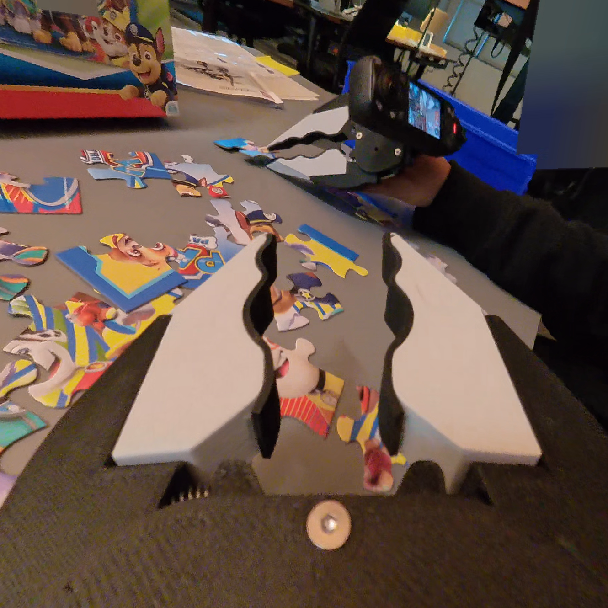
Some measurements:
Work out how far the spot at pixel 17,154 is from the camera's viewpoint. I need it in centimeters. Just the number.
28.0

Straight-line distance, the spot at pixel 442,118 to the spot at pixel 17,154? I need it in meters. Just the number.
0.323

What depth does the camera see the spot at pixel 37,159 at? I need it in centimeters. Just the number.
28.3

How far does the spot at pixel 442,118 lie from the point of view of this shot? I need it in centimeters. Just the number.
27.9

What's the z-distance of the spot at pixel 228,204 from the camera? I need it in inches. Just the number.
12.7

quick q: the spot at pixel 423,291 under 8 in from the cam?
yep

